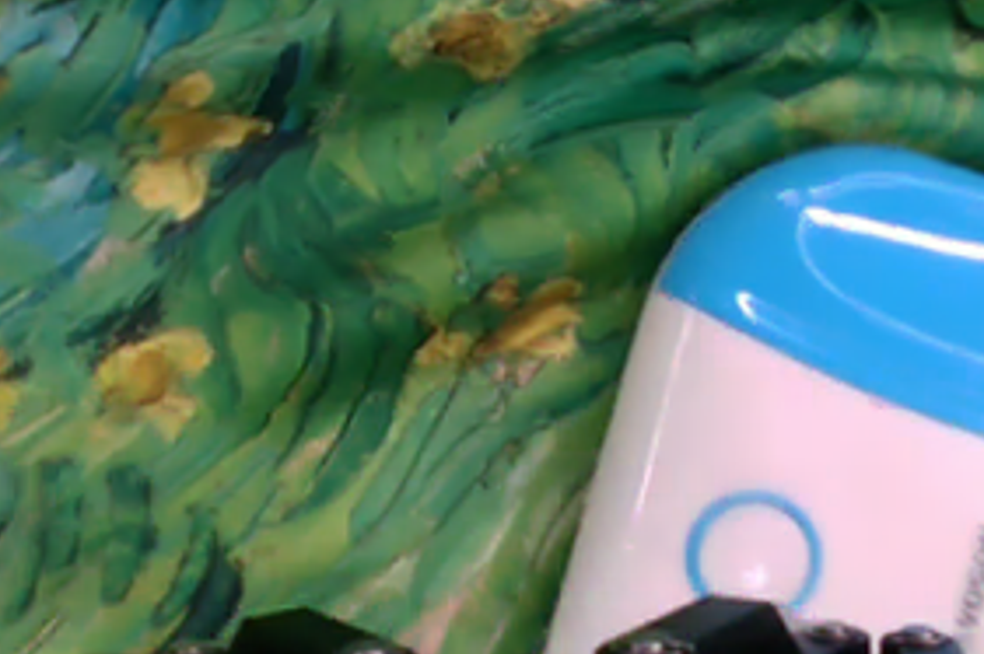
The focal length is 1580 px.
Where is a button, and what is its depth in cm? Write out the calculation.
Position in the image: (758, 550)
Edges: (691, 538), (820, 554)
Span in the image = sqrt((820 - 691)^2 + (554 - 538)^2) = 130 px
Real span: about 2.5 cm
Depth = focal length * real span / span in the image = 1580 * 2.5 / 130 = 30.4 cm
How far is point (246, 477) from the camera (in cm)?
31.2
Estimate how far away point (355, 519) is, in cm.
31.7
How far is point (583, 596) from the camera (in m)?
0.31
